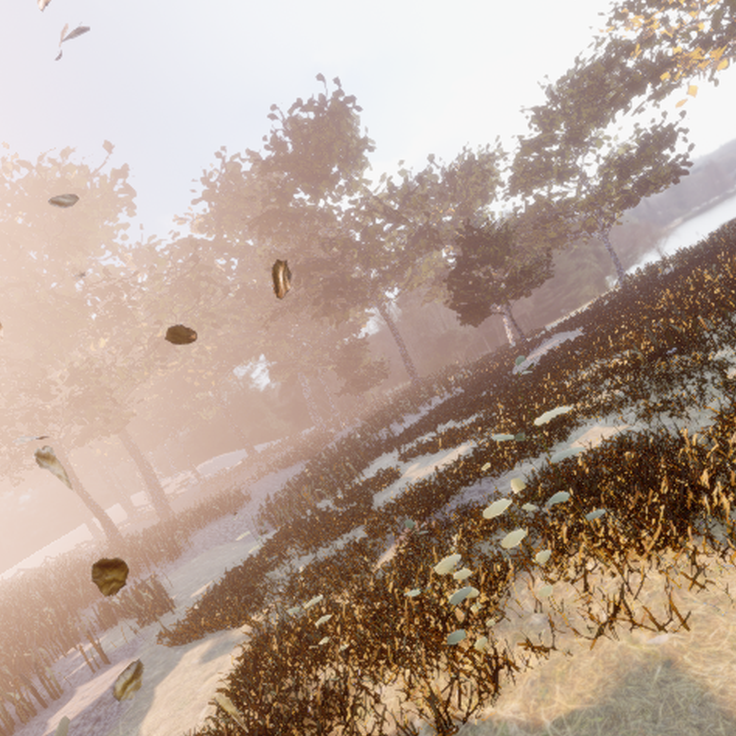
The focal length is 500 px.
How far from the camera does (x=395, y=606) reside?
7.98 m

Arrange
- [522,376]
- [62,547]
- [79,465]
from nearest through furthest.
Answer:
1. [522,376]
2. [79,465]
3. [62,547]

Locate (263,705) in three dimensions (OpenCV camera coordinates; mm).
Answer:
(-1541, 5007, 6950)

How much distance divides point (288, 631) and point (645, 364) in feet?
38.7

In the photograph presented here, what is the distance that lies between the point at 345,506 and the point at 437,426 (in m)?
8.47

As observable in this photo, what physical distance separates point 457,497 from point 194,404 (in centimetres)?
6672

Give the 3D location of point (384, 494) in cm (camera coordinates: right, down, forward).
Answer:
(58, 432, 1639)

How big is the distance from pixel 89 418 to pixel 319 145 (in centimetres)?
2843

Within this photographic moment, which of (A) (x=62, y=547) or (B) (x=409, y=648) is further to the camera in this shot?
(A) (x=62, y=547)

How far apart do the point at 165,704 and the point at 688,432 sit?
1134 cm

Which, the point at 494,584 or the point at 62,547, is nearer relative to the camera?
the point at 494,584

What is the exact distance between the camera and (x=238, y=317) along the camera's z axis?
61680mm

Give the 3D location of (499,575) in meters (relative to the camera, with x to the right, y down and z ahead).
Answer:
(2.01, 3.17, 7.20)

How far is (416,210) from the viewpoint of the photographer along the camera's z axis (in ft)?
158

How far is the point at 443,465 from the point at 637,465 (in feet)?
23.8

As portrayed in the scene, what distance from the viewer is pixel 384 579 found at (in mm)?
9820

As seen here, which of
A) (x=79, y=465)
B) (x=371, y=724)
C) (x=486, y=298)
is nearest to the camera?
(x=371, y=724)

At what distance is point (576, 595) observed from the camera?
6.01 m

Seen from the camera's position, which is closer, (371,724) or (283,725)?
(371,724)

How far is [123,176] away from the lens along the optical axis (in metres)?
52.0

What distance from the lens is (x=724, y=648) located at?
4.31m

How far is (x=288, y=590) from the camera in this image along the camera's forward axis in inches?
473

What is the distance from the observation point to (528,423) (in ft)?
47.6
